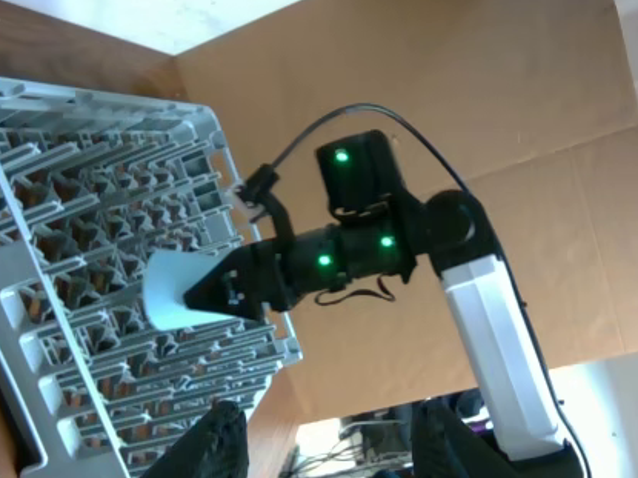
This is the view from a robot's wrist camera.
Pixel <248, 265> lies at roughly 432 mm from the camera.
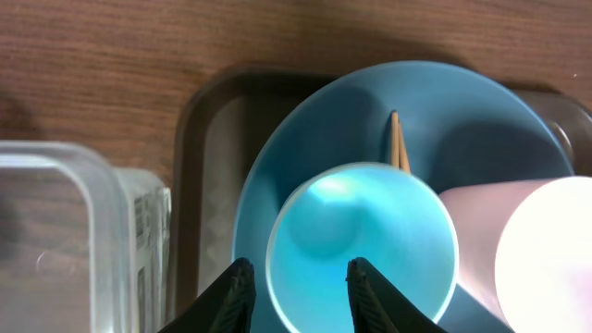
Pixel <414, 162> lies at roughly 206 mm from the camera.
